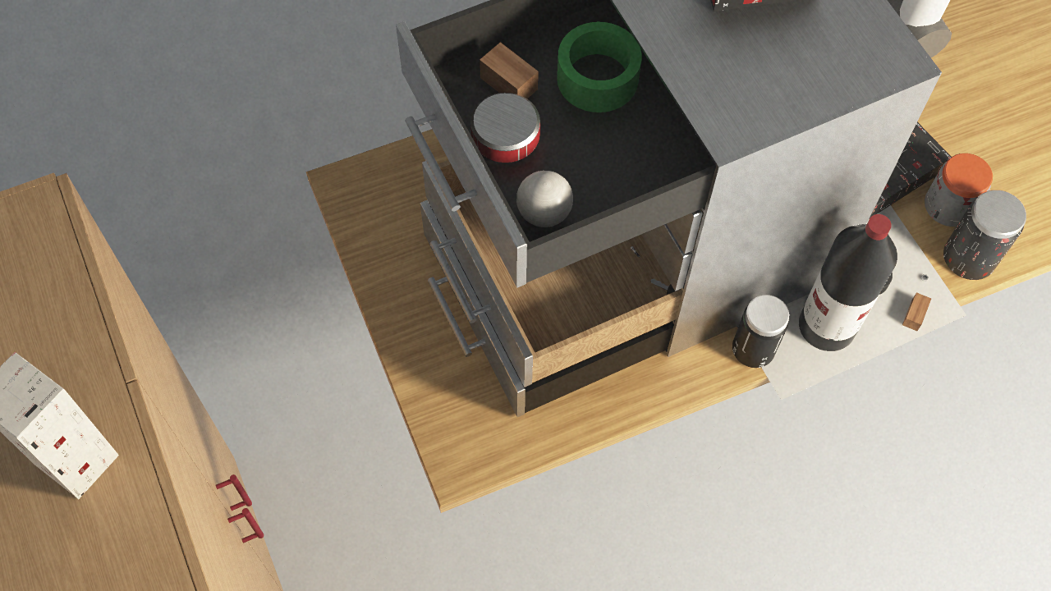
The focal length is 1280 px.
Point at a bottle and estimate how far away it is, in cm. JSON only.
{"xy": [848, 284], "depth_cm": 174.5}
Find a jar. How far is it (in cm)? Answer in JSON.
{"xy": [957, 188], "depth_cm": 194.3}
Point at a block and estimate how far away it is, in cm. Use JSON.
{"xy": [916, 312], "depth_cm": 193.6}
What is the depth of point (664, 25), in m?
1.536
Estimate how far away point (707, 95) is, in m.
1.491
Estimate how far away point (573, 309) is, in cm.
183.3
